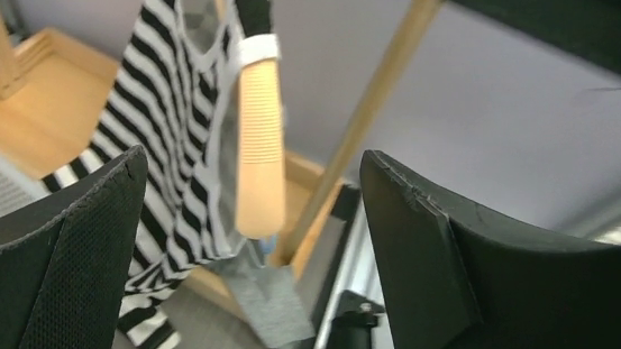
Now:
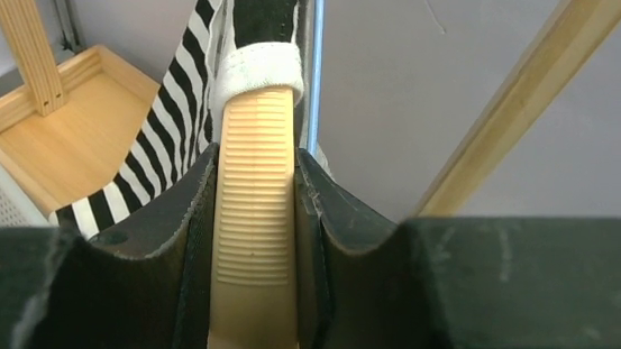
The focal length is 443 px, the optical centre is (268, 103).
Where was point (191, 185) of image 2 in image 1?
on the gripper
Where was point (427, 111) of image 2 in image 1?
[348, 62]
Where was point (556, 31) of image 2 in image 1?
[412, 4]
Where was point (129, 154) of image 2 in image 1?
[100, 122]
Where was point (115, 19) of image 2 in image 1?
[60, 2]
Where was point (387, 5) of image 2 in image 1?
out of view
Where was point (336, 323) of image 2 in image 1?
on the gripper
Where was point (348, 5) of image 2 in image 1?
out of view
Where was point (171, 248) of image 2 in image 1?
on the gripper
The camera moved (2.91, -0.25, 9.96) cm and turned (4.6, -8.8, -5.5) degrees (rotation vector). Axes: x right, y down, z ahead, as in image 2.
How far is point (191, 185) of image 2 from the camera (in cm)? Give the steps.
Match in image 1: it moves with the camera, so can't triangulate
Depth ≈ 10.7 cm
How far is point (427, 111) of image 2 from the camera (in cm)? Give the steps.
Match in image 1: (348, 62)
Lens distortion: small
With the camera's turn undone = (348, 62) rotated by (-4.6, 8.8, 5.5) degrees = (422, 108)
Shift in x = 422 - 427 = -5 px, too small to triangulate
Depth ≈ 48.7 cm
